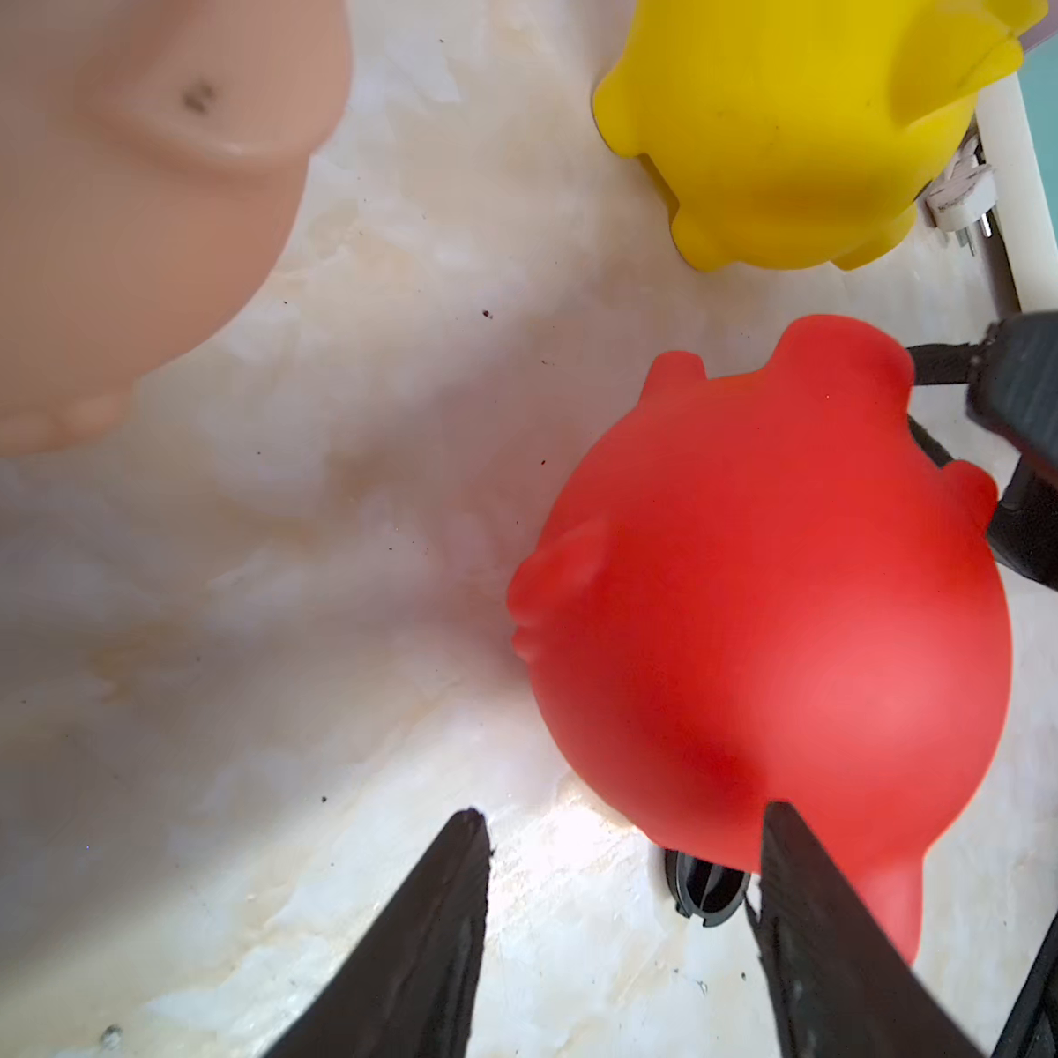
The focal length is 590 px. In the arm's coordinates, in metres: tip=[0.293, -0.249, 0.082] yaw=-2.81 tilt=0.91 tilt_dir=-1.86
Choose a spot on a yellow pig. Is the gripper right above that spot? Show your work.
Yellow pig: at (796, 112)
Where the gripper would land: (450, 773)
Error right in the image ≈ 0.062 m
Error up in the image ≈ 0.167 m
Image right, in the arm's axes = (cos(yaw), sin(yaw)) = (cos(-2.81), sin(-2.81)) = (-0.946, -0.326)
Image up, in the arm's axes = (-sin(yaw), cos(yaw)) = (0.326, -0.946)
Move = error right · image right + error up · image up = 0.062 · (-0.946, -0.326) + 0.167 · (0.326, -0.946) = (-0.004, -0.178) m
Goal = tip + move = (0.293, -0.249) + (-0.004, -0.178) = (0.289, -0.427) m
Length of the move = √((-0.004)² + (-0.178)²) = 0.178 m
Lined up (within 0.02 m)? 0.178 ≥ 0.02, so no
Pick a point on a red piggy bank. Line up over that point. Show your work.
Red piggy bank: at (755, 600)
Where the gripper would land: (450, 773)
Error right in the image ≈ 0.016 m
Error up in the image ≈ 0.036 m
Image right, in the arm's axes = (cos(yaw), sin(yaw)) = (cos(-2.81), sin(-2.81)) = (-0.946, -0.326)
Image up, in the arm's axes = (-sin(yaw), cos(yaw)) = (0.326, -0.946)
Move = error right · image right + error up · image up = 0.016 · (-0.946, -0.326) + 0.036 · (0.326, -0.946) = (-0.003, -0.039) m
Goal = tip + move = (0.293, -0.249) + (-0.003, -0.039) = (0.290, -0.288) m
Length of the move = √((-0.003)² + (-0.039)²) = 0.039 m
Lined up already (within 0.02 m)? 0.039 ≥ 0.02, so no
